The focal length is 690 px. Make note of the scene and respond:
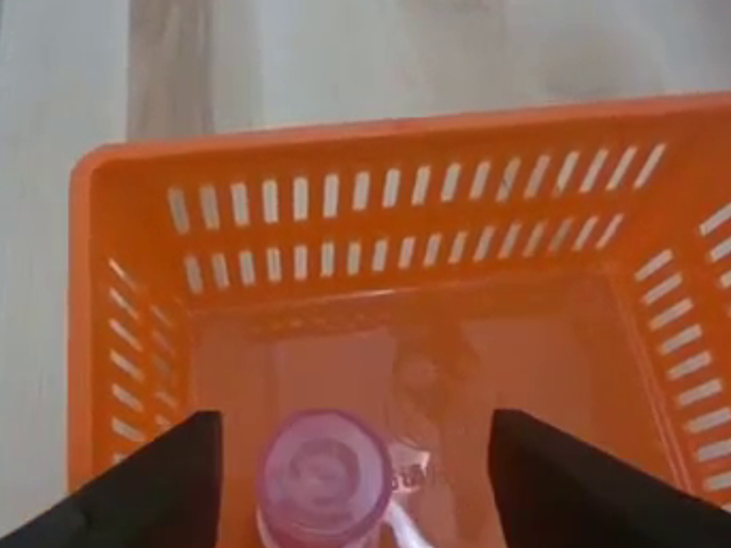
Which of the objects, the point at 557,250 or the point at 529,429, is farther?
the point at 557,250

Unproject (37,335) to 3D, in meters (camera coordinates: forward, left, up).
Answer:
(0.181, 0.090, -0.017)

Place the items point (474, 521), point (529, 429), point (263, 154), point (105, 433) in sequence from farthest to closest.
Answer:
point (474, 521)
point (263, 154)
point (105, 433)
point (529, 429)

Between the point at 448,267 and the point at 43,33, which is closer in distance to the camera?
the point at 448,267

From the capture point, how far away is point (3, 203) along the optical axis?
0.198 m

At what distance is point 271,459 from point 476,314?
0.096 metres

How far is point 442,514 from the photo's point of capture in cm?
16.9

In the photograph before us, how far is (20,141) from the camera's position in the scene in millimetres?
208

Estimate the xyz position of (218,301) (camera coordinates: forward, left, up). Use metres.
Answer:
(0.184, 0.040, -0.008)

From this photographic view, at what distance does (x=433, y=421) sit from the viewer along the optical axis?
0.180m

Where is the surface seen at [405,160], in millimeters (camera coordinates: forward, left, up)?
(157, -8, 25)

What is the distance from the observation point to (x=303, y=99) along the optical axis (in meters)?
0.226

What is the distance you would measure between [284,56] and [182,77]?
3.5 centimetres

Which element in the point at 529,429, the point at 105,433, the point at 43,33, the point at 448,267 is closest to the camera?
the point at 529,429

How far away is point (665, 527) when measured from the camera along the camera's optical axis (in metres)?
0.069

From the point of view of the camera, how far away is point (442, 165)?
0.160 meters

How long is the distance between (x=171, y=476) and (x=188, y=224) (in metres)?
0.093

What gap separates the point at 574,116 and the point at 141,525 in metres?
0.129

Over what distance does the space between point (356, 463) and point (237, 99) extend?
14.7 centimetres

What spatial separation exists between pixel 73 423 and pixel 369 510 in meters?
0.054

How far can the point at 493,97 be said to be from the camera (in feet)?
0.768

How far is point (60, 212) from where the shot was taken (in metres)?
0.198

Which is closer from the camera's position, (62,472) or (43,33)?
(62,472)
